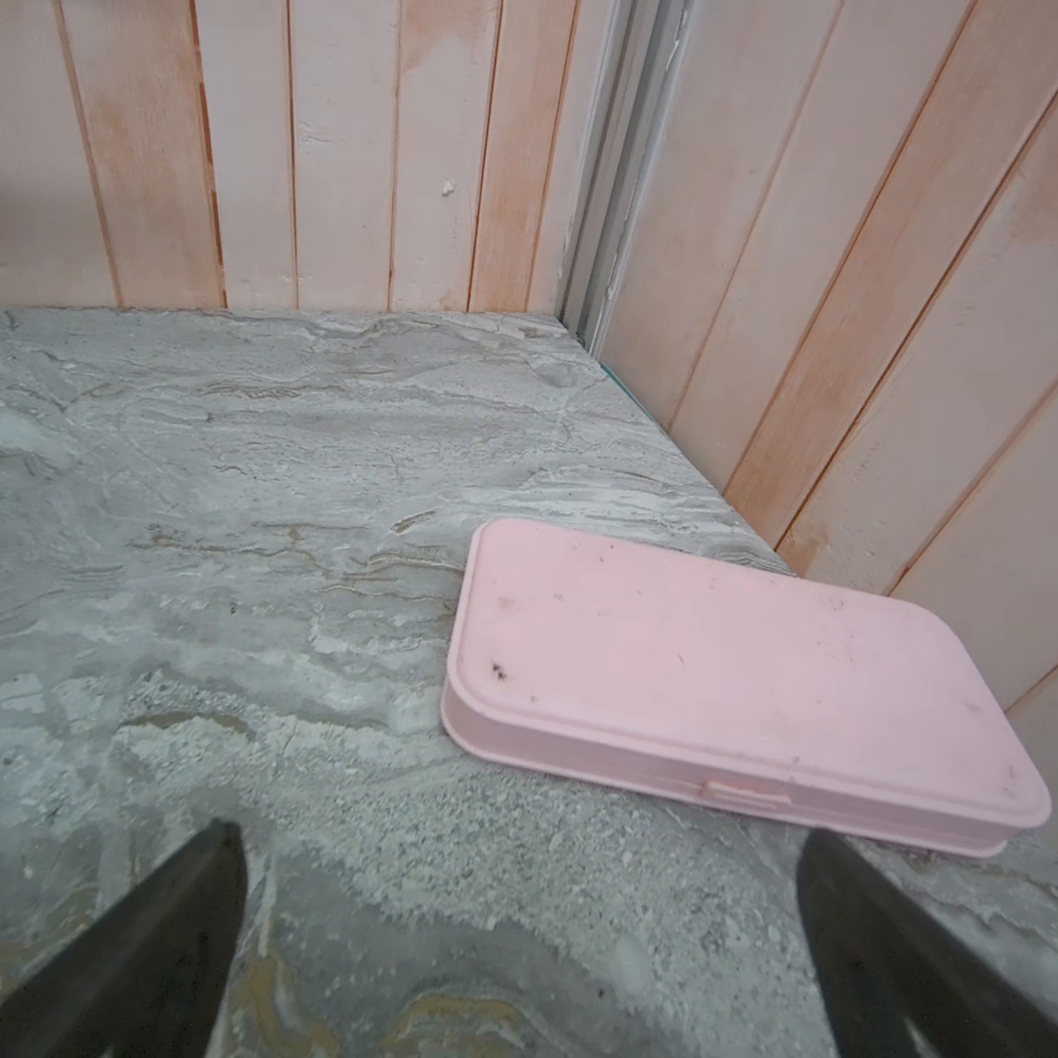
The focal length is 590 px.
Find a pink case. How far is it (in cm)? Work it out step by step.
Location: (650, 670)
Edges: (454, 628), (1024, 749)
Size in pixels = √((1024 - 454)² + (749 - 628)²) = 583 px
Real size ≈ 20.7 cm
Distance from the camera = focal length · real size / size in pixels = 590 · 20.7 / 583 = 20.9 cm
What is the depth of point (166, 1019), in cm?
7.8
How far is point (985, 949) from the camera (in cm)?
18.7
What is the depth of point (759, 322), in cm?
38.6
